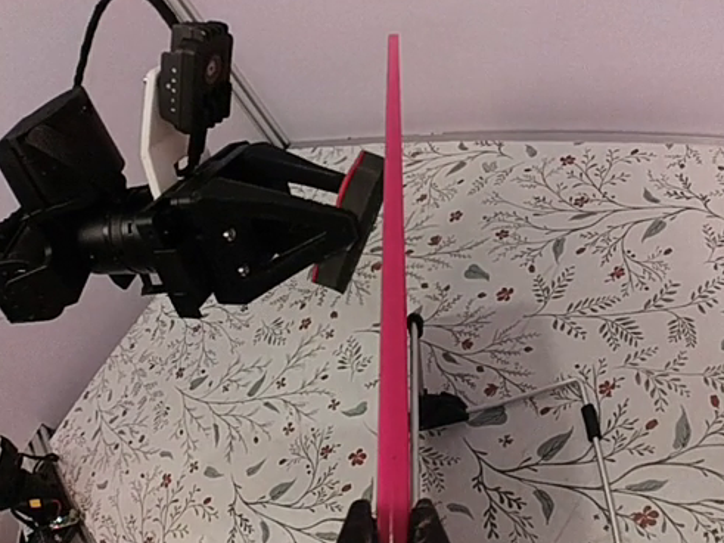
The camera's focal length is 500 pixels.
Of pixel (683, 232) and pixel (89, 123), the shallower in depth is pixel (89, 123).
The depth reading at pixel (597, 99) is 0.518 metres.
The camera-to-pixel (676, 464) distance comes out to 0.276 metres.
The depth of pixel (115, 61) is 0.771 metres.
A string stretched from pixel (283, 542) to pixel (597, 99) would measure 0.570 metres.
